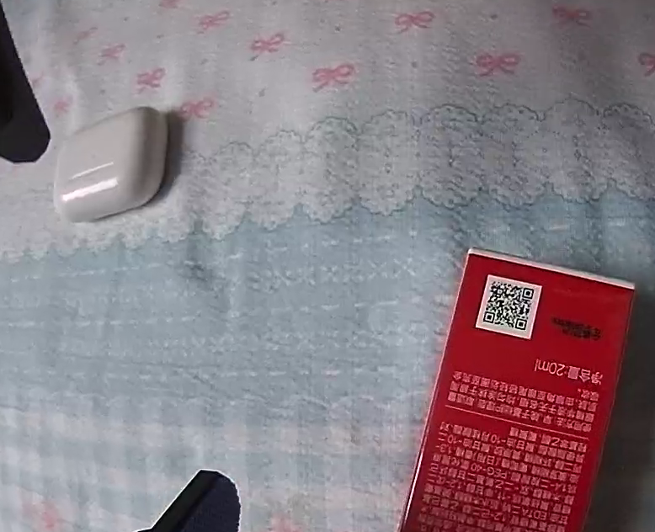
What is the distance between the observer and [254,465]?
0.158 metres

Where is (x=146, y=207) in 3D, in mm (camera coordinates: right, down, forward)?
(-73, -24, 200)

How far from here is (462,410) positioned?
0.356ft

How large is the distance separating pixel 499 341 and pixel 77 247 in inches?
7.03

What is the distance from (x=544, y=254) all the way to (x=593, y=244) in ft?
0.053

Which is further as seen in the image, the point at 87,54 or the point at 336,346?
the point at 87,54

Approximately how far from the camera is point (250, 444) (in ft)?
0.526

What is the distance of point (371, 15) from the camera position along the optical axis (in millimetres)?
190

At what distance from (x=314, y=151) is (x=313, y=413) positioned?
0.291 ft

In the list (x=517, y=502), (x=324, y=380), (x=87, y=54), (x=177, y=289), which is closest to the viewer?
(x=517, y=502)

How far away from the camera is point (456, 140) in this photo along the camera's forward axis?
16.6cm

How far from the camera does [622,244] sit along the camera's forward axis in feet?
0.457

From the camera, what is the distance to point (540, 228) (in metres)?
0.149

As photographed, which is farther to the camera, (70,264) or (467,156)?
(70,264)

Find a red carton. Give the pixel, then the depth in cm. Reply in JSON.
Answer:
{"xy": [508, 464], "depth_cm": 10.2}

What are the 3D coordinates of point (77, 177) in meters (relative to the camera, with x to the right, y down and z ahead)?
(-0.107, -0.039, 0.199)

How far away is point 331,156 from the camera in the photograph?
178 mm

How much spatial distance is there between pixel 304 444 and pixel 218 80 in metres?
0.145
